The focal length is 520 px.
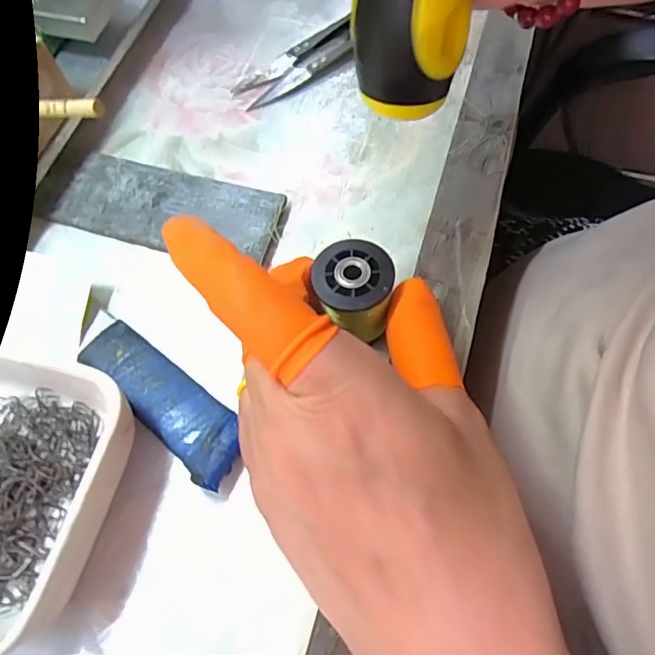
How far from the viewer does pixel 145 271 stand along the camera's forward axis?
210mm

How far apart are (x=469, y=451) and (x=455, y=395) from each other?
22 mm

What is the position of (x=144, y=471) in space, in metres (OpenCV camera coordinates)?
(-0.063, 0.050, 0.179)

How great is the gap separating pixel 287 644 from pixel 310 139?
0.197 metres

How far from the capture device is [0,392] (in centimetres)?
18.0

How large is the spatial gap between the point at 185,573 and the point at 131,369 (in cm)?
7.0

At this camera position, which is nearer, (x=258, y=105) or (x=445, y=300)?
(x=445, y=300)

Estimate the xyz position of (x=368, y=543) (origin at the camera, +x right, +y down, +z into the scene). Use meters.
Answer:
(0.009, 0.050, 0.121)

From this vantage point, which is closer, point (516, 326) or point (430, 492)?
point (430, 492)

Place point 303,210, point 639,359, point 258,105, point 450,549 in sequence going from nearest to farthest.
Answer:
1. point 450,549
2. point 639,359
3. point 303,210
4. point 258,105

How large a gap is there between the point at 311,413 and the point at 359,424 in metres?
0.012

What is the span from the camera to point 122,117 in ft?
0.811

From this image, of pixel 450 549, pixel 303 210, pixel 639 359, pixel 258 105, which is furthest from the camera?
pixel 258 105

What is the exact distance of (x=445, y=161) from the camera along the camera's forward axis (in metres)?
0.226

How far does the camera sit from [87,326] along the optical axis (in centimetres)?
19.7

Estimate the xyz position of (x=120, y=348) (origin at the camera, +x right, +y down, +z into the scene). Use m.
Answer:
(-0.075, 0.008, 0.188)

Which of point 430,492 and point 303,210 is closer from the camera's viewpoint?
point 430,492

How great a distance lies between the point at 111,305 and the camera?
8.02 inches

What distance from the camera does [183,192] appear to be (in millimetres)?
221

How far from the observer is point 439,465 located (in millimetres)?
122

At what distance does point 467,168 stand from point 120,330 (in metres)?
0.157

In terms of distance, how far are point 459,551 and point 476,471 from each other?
1.9cm

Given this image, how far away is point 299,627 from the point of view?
0.154 metres
